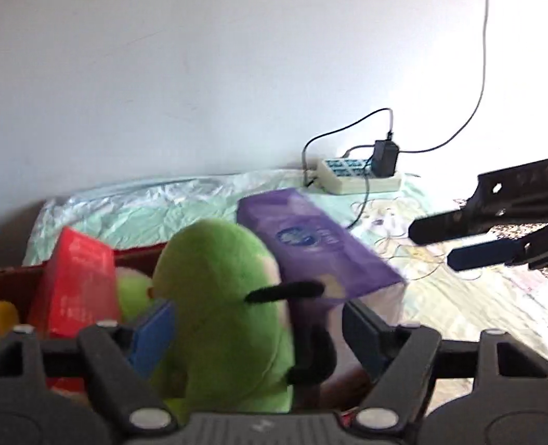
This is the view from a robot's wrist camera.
[request] Need to know if the spot at pixel column 126, row 344 is further from the camera than the spot at pixel column 154, row 206. Return a boolean.
[reply] false
[request] The spot at pixel column 3, row 277 — depth? In inches, please. Round it. Tell me briefly.
[reply] Roughly 11in from the viewpoint.
[request] Find the distance between the spot at pixel column 251, row 141 and the spot at pixel column 442, row 49. In inches, please. Round it. Answer in a sentence.
[reply] The distance is about 20in.
